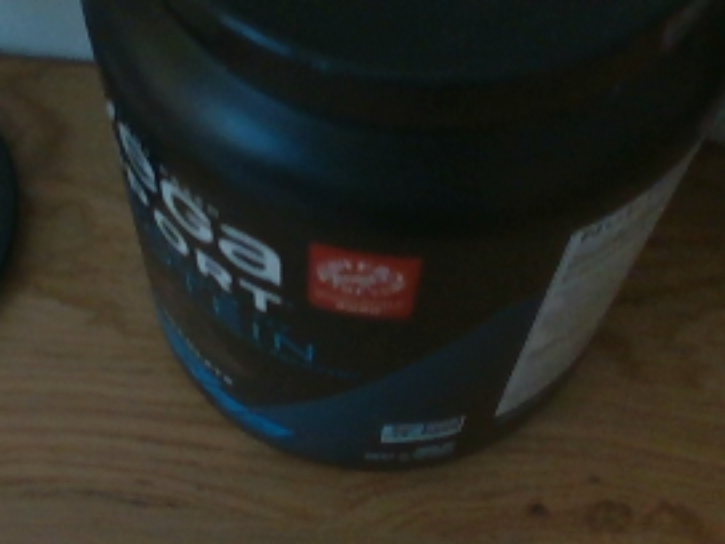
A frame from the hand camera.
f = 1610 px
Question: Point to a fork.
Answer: I don't see the fork anywhere in the frame.

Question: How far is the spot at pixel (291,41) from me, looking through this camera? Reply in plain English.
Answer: I'd estimate 230 millimetres.

